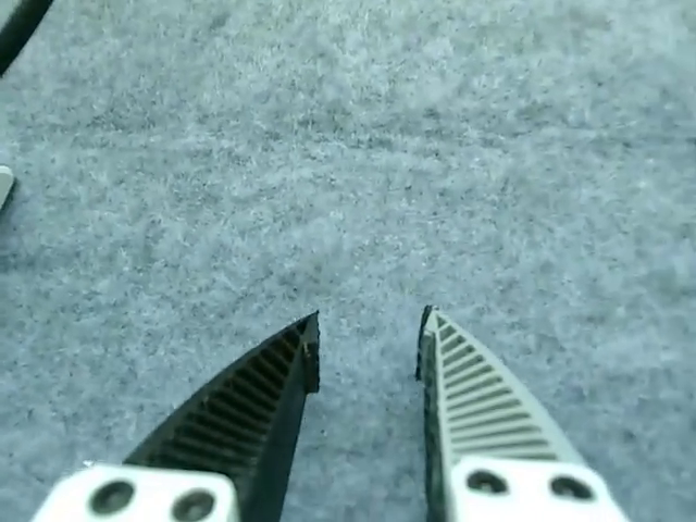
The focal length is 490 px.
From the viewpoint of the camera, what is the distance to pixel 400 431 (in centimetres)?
13.6

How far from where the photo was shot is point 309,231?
0.15 metres

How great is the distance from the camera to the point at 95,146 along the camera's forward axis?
159 mm

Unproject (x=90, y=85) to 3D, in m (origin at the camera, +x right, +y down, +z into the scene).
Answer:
(-0.084, -0.058, 0.162)

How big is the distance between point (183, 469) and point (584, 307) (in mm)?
108

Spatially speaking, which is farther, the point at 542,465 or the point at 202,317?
the point at 202,317

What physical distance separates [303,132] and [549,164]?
2.87 inches

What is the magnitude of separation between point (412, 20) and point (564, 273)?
88 millimetres

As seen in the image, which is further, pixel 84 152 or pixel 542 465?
pixel 84 152

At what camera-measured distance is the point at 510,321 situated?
0.447ft

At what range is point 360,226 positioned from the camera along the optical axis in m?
0.14

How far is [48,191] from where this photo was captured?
0.16 metres

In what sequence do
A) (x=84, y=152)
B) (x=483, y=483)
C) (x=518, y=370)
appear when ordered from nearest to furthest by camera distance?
(x=483, y=483), (x=518, y=370), (x=84, y=152)

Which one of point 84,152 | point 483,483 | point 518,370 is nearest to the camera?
point 483,483

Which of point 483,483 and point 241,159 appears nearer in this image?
point 483,483

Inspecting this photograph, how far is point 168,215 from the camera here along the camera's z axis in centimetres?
15.3

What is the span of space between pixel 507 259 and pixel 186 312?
0.312ft

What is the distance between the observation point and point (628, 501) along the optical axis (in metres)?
0.13

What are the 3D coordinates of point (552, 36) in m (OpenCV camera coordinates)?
(0.061, -0.066, 0.145)

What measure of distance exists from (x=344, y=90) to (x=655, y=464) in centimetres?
13.5

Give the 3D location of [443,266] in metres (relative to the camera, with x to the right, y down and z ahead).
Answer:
(0.027, 0.001, 0.140)

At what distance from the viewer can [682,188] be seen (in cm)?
13.6

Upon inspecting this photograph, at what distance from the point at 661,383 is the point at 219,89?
0.15 meters
